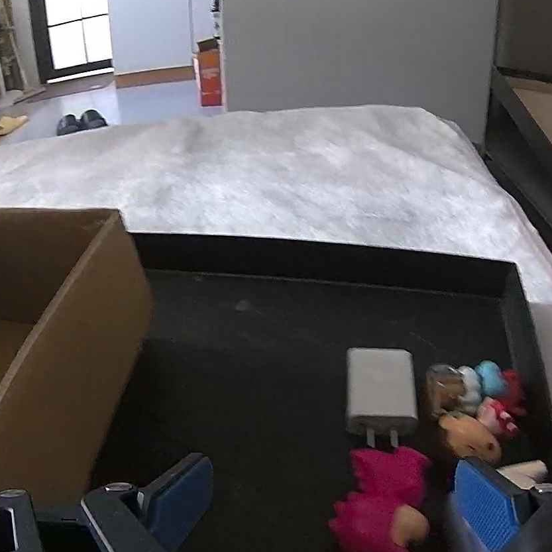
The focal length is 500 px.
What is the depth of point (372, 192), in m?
0.443
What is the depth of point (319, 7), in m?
1.195
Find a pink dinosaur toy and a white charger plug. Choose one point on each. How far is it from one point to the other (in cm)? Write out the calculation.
Pink dinosaur toy: pixel (383, 513), depth ≈ 19.2 cm
White charger plug: pixel (381, 394), depth ≈ 24.8 cm
Offset in the image plane ≈ 4.4 cm
Depth offset = 24.8 - 19.2 = 5.6 cm
Straight-line distance = √(offset in the image plane² + depth offset²) = √(4.4² + 5.6²) = 7.1 cm
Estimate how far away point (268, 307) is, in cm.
31.7
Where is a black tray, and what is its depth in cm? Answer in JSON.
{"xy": [320, 278], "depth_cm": 33.3}
